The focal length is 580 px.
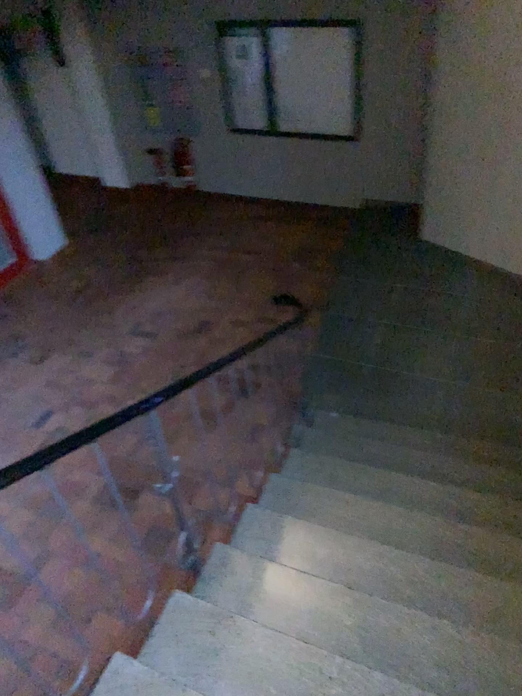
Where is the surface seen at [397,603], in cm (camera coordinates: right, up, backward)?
(50, -97, -213)

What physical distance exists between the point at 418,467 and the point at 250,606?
5.11ft

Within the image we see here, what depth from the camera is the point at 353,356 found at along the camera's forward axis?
466 cm

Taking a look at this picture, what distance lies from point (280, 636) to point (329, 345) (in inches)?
122

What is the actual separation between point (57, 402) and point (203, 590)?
10.3 ft

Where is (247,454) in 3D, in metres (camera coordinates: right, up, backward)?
(-0.09, -0.83, -4.22)

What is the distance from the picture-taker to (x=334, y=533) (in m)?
2.53

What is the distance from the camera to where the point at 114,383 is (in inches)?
196

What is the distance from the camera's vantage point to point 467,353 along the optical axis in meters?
4.58

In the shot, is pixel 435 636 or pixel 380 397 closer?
pixel 435 636

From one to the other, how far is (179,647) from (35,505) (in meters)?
2.64

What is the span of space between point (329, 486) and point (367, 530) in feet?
1.29

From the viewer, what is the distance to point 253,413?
15.0ft

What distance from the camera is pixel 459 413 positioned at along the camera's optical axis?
3.98 meters

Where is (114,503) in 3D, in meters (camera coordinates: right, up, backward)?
(-1.02, -1.13, -4.03)

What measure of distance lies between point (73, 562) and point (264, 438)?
154cm

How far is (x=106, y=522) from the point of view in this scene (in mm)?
3914

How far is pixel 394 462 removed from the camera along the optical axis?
3.31 meters

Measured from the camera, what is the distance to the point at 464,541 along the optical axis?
2564 mm
